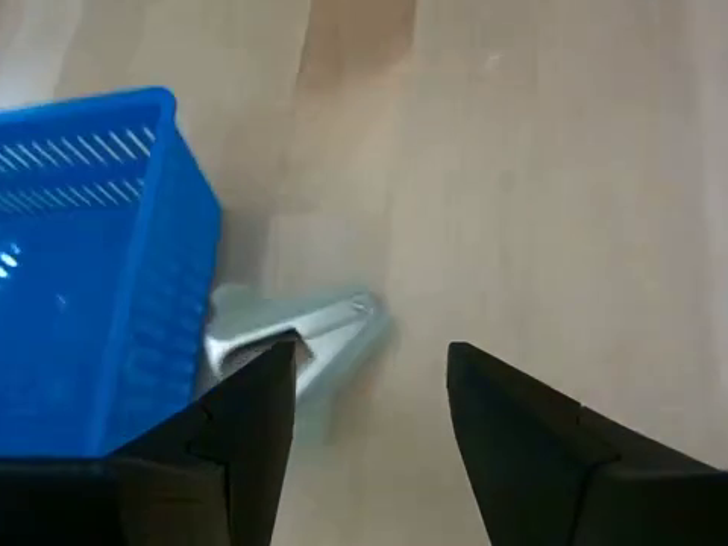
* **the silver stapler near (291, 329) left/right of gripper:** left
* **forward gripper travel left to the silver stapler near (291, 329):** 43 mm
